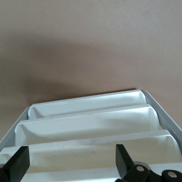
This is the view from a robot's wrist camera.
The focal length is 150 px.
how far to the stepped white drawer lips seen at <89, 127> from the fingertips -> 11.6 cm
